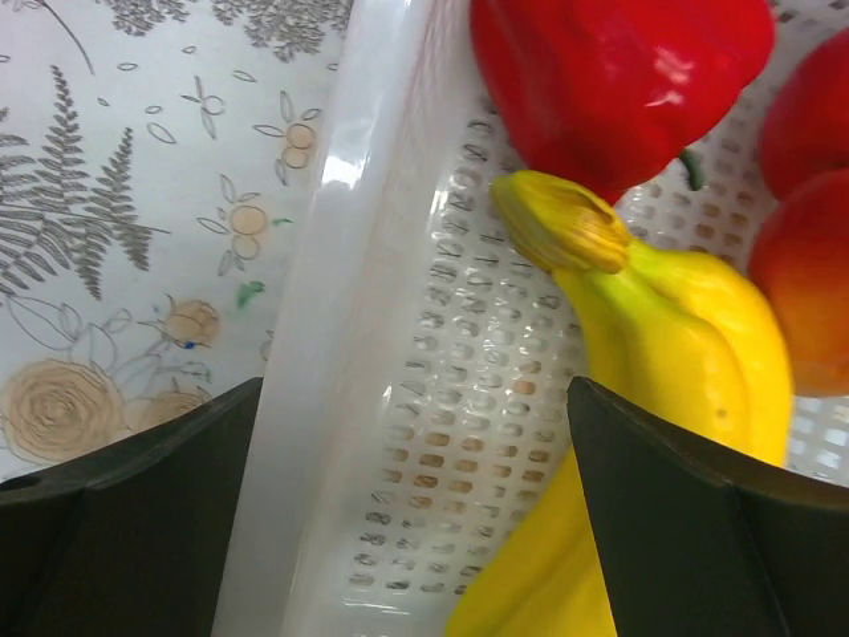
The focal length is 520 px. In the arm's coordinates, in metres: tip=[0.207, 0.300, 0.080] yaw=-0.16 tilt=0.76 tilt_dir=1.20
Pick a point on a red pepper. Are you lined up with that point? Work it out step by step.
Red pepper: pixel (605, 86)
Going straight down, the gripper lands at: (391, 351)
Error right in the picture ≈ 0.058 m
Error up in the picture ≈ 0.088 m
Picture right, in the arm's axes = (cos(yaw), sin(yaw)) = (cos(-0.16), sin(-0.16)) = (0.987, -0.159)
Picture up, in the arm's axes = (-sin(yaw), cos(yaw)) = (0.159, 0.987)
Move = error right · picture right + error up · picture up = 0.058 · (0.987, -0.159) + 0.088 · (0.159, 0.987) = (0.071, 0.078) m
Target = tip + move = (0.207, 0.300) + (0.071, 0.078) = (0.278, 0.378) m
Distance to move = √(0.071² + 0.078²) = 0.105 m
Lined up (within 0.02 m)? 0.105 ≥ 0.02, so no
